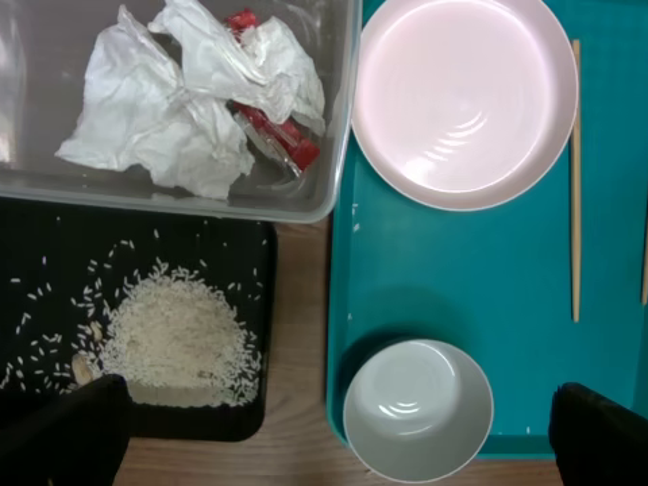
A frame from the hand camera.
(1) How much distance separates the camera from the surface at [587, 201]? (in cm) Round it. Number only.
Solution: 37
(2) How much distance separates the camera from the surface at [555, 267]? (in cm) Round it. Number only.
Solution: 38
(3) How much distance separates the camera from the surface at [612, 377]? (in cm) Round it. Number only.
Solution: 39
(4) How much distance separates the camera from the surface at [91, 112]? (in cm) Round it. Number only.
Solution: 34
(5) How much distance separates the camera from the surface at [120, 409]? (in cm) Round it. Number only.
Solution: 9
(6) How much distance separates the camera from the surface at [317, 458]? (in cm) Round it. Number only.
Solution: 40
